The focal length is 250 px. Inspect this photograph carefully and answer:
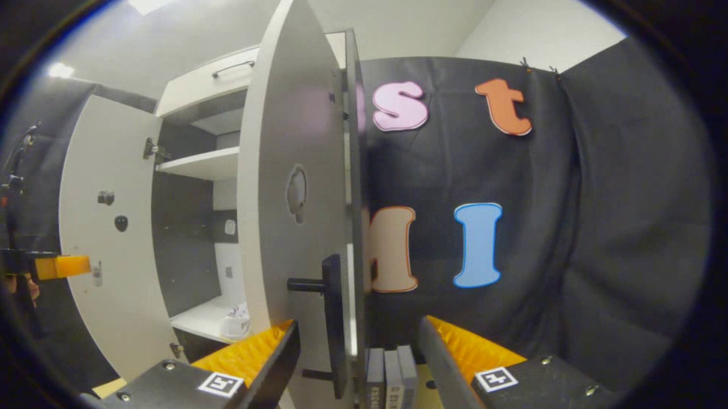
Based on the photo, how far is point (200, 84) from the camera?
0.407 m

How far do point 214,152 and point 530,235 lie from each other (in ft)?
2.765

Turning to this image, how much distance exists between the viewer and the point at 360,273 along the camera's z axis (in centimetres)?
33.4

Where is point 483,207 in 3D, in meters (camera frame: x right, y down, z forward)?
(0.337, 0.005, 0.621)

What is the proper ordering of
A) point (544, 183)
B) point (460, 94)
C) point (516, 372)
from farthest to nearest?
point (460, 94) → point (544, 183) → point (516, 372)

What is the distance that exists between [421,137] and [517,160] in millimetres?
308

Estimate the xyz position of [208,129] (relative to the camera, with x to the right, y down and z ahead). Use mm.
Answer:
(-473, -275, 596)

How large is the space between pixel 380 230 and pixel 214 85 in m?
0.618

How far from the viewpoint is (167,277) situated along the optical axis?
17.33 inches

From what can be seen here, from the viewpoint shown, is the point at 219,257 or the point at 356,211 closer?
the point at 356,211

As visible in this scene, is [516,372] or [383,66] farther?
[383,66]

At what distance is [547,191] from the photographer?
1.934 feet

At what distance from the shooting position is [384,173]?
69.9 centimetres

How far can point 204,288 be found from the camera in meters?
0.584

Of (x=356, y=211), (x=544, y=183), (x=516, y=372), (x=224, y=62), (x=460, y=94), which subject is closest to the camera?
(x=516, y=372)

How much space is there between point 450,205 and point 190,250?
77.0 cm

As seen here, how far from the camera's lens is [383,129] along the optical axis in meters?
0.713

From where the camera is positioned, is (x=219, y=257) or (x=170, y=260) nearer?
(x=170, y=260)

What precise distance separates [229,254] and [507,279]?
86.4 cm

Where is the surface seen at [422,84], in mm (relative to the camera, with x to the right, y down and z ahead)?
(204, -476, 725)

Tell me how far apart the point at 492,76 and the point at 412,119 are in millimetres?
405

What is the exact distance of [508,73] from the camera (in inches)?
26.71

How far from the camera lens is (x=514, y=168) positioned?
2.017ft
